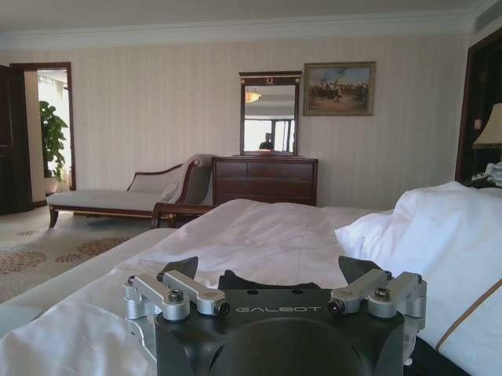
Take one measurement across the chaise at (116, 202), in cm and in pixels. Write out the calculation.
True size ~ 183.4 cm
Edges: (50, 221), (209, 176)
Size in the image = sqrt((209 - 50)**2 + (221 - 176)**2) = 165 px
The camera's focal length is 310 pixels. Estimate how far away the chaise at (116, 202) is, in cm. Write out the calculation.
Depth = focal length * true size / size in the image = 310 * 183.4 / 165 = 344.6 cm
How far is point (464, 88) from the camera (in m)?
3.19
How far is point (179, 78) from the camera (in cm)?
369.2
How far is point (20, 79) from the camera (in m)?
4.00
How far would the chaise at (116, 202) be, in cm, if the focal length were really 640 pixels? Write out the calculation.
Depth = focal length * true size / size in the image = 640 * 183.4 / 165 = 711.4 cm
